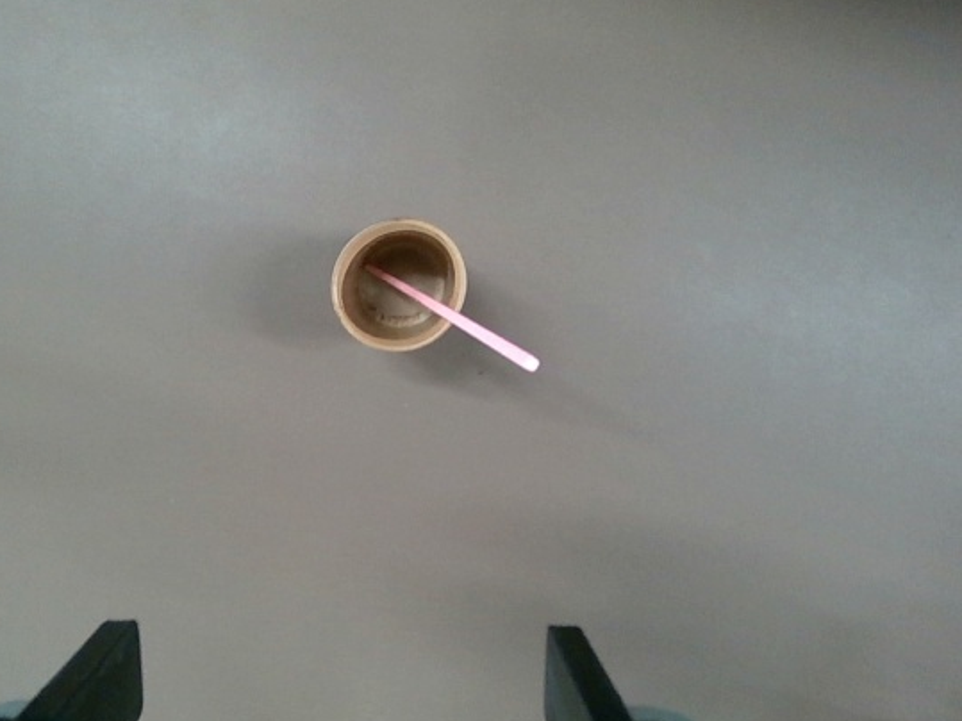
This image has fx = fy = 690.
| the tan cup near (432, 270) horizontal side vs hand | Right. |
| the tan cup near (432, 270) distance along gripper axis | 37.9 cm. |
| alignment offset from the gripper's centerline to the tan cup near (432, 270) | 4.3 cm right, then 10.8 cm up. |
